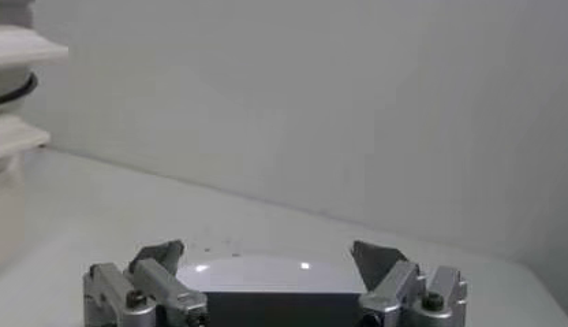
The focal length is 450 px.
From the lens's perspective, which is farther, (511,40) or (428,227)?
(428,227)

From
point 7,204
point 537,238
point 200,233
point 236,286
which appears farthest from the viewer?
point 537,238

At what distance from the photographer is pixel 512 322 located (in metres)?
0.444

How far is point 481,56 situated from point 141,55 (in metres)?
0.397

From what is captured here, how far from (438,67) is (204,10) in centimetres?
27.8

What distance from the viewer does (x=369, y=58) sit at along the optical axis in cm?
50.9

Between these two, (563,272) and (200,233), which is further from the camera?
(563,272)

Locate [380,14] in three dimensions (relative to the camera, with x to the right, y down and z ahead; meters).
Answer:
(0.105, -0.164, 0.494)

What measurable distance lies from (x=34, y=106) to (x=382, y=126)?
1.539ft

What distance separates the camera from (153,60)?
550mm

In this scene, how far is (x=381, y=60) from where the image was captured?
50.8 cm

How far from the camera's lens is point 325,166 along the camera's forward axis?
55.7cm

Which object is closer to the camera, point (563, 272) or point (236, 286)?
point (236, 286)

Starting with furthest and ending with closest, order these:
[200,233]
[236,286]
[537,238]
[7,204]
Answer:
[537,238], [200,233], [236,286], [7,204]

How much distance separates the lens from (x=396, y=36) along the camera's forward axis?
1.633 feet

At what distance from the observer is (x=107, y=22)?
54.5 cm

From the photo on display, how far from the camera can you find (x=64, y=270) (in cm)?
37.0

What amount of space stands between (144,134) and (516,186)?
456 millimetres

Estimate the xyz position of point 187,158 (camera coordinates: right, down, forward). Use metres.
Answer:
(-0.128, -0.007, 0.582)

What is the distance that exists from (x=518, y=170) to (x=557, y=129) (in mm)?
58

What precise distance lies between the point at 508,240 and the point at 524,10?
0.847 ft

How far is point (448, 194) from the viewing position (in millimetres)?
543

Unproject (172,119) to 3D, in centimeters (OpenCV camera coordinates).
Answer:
(-14.5, -5.7, 56.9)
